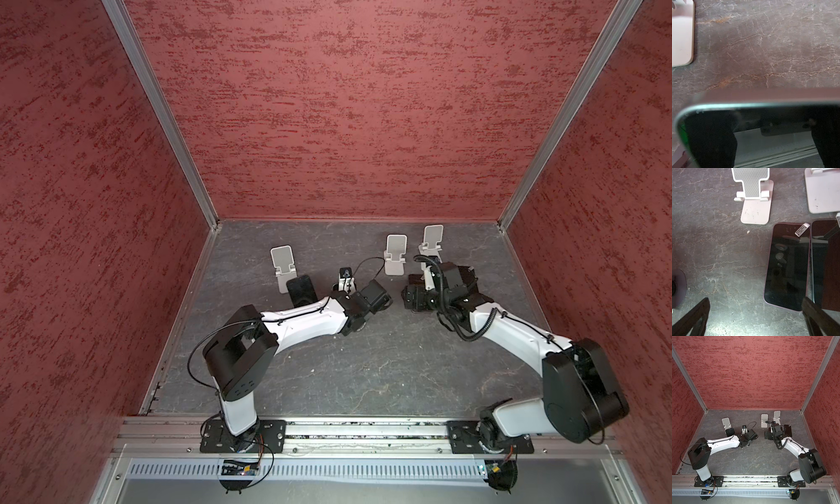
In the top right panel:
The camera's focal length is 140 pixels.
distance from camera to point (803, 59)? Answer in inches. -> 7.6 inches
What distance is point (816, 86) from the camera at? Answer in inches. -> 7.0 inches
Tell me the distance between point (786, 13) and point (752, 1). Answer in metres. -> 0.060 metres
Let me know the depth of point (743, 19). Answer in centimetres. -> 23.7 centimetres
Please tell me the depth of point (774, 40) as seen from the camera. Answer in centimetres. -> 21.3 centimetres
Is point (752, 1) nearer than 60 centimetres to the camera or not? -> yes
